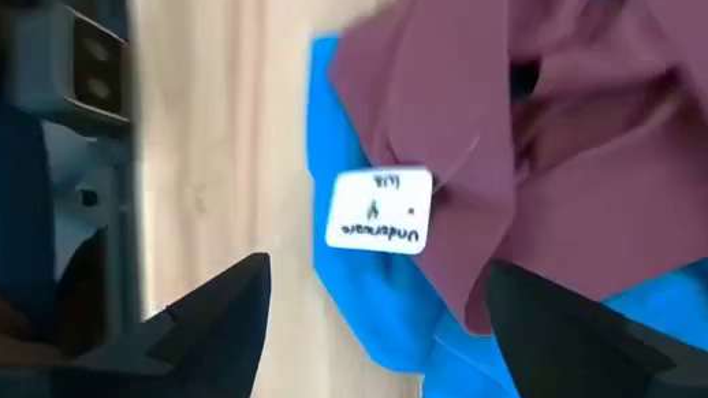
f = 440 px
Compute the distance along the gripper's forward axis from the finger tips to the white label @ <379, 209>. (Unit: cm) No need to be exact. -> 7 cm in the pointing direction.
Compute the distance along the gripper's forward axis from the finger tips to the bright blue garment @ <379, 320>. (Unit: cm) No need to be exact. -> 7 cm in the pointing direction.
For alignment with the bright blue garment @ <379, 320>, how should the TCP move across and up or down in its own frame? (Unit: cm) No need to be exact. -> Shift 1 cm to the right and 7 cm down.
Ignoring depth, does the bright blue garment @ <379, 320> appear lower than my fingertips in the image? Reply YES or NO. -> YES.
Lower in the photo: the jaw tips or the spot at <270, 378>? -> The spot at <270, 378> is lower in the photo.
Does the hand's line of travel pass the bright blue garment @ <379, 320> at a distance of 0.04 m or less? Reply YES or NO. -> NO
